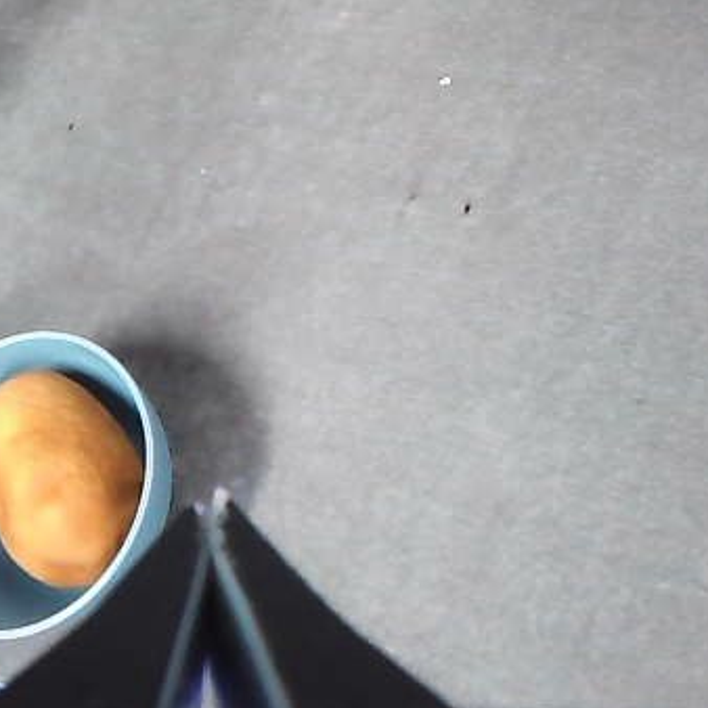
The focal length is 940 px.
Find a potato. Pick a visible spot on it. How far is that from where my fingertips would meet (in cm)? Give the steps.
Where the fingertips would meet: at (217, 526), depth ≈ 13.4 cm
Potato: at (63, 474), depth ≈ 35.7 cm
Forward = object depth − fingertip depth = 35.7 − 13.4 = 22.3 cm
Right of the fingertips ≈ -5.8 cm
Down from the fingertips ≈ 2.3 cm
Total distance = √(forward² + right² + down²) = √(22.3² + (-5.8)² + 2.3²) = 23.2 cm
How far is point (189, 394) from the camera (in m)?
0.42
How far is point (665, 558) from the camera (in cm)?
32.1
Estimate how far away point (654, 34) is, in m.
0.38
